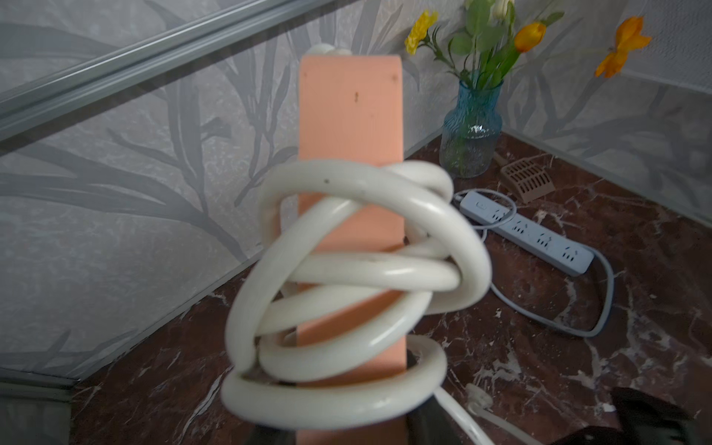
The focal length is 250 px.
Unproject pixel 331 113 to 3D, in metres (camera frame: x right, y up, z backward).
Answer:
(-0.006, 0.028, -0.069)

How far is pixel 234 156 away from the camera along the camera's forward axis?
1.500 feet

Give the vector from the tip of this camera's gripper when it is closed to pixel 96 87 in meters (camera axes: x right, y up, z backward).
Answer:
(-0.293, 0.193, -0.187)

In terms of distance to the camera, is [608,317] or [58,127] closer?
[58,127]

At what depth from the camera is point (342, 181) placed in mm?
55

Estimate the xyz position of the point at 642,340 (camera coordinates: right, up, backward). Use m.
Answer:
(0.436, -0.168, -0.376)

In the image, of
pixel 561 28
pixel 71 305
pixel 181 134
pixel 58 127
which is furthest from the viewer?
pixel 561 28

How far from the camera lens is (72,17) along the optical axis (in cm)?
27.0

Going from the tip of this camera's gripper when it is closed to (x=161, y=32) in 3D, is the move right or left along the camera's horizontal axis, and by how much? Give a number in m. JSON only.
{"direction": "left", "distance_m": 0.246}

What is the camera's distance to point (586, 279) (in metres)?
0.44

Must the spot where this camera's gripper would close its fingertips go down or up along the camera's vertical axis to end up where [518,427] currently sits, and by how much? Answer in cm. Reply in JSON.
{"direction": "down", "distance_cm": 21.5}

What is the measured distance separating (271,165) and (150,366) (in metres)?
0.43

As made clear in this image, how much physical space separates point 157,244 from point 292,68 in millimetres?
386

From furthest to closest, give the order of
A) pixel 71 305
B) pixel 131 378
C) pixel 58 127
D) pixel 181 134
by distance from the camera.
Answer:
pixel 131 378, pixel 71 305, pixel 181 134, pixel 58 127

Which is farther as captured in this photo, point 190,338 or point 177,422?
point 190,338

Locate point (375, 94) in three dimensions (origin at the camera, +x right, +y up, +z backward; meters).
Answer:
(0.006, 0.033, -0.070)

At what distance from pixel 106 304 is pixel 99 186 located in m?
0.23

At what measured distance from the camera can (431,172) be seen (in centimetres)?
7.0

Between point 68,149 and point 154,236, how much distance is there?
16.8cm

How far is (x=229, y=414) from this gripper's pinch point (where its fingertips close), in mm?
447

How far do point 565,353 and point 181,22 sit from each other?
701 millimetres

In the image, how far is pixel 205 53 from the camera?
12.71 inches

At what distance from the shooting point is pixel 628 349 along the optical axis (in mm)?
373

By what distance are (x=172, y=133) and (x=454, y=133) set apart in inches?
21.23

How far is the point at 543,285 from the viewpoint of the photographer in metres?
0.45

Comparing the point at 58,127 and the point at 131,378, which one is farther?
the point at 131,378

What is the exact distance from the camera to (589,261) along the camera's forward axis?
1.400 ft
